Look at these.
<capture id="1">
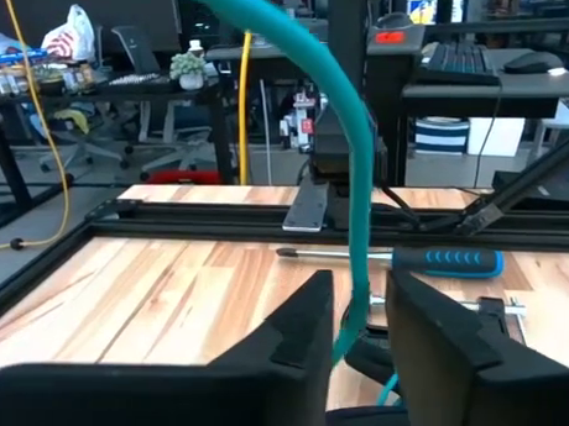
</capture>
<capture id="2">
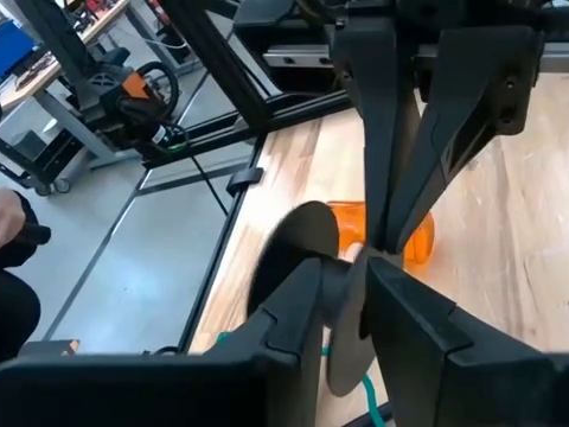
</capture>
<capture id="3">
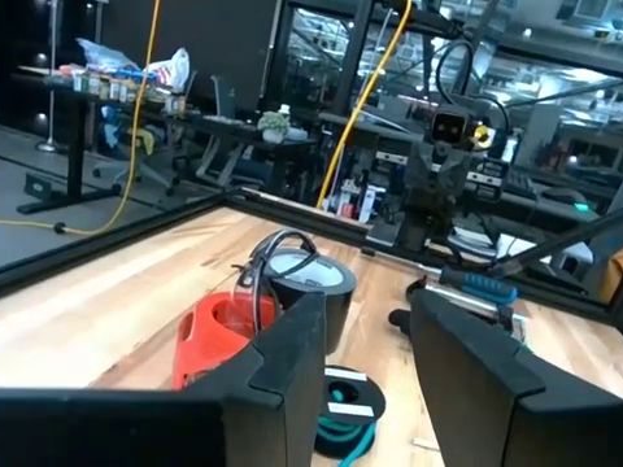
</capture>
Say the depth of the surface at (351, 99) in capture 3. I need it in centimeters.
122.9 cm
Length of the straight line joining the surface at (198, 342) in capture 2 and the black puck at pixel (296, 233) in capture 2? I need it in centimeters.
29.5 cm
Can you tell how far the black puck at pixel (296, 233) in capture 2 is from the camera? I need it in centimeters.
15.1 cm
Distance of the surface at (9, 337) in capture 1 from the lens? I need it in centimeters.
42.1 cm
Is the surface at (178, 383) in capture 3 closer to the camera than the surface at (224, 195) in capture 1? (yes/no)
yes
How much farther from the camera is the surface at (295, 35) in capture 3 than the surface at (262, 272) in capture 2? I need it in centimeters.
339.5 cm
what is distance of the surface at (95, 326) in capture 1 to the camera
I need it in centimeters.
42.4 cm
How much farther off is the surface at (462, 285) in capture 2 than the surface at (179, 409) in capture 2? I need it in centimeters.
26.0 cm
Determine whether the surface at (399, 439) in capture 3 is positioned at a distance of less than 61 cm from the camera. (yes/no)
yes
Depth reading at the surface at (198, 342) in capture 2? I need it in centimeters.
40.1 cm
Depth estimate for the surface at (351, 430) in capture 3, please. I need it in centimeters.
31.0 cm
